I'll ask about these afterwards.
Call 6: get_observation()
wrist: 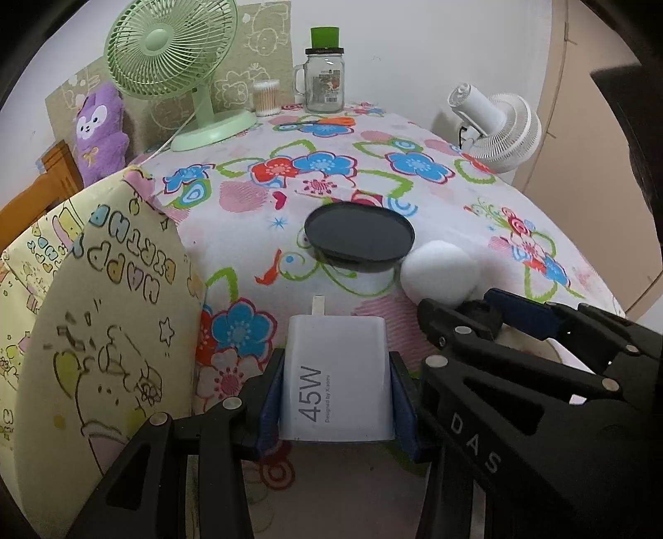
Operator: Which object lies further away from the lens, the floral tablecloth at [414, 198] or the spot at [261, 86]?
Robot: The spot at [261, 86]
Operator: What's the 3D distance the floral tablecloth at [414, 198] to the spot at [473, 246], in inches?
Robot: 2.8 inches
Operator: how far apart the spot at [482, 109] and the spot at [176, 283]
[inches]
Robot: 29.2 inches
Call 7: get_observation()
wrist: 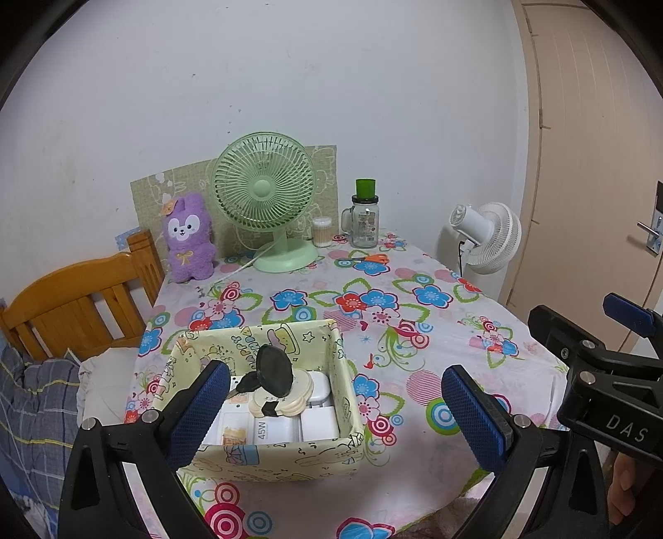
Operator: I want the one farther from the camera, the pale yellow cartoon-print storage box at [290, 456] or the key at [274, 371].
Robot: The key
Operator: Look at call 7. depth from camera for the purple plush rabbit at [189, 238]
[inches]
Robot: 21.1 inches
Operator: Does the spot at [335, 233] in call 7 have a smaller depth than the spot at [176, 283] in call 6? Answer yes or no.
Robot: No
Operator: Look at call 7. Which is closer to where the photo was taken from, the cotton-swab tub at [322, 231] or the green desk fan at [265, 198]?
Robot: The green desk fan
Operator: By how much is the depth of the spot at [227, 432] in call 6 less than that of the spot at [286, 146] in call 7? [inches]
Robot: 14.5 inches
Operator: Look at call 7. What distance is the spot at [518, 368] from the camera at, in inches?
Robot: 12.2 inches
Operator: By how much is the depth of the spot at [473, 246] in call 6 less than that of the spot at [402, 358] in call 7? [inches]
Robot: 7.0 inches
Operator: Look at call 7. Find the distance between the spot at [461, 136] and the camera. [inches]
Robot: 29.7 inches
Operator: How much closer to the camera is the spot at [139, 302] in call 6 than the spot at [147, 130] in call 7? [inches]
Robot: 13.8 inches
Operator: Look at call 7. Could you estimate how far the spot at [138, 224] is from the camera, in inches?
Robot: 21.2 inches
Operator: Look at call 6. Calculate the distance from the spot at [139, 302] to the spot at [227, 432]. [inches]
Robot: 2.4 inches
